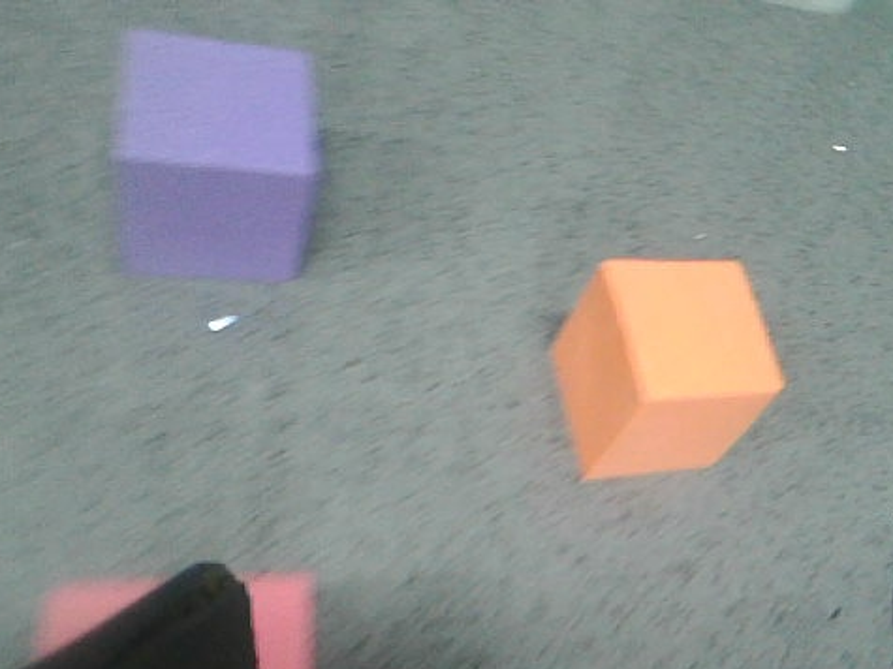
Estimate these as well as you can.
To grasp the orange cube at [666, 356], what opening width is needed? Just about 9 centimeters.
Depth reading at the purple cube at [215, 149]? Maybe 30 centimeters.
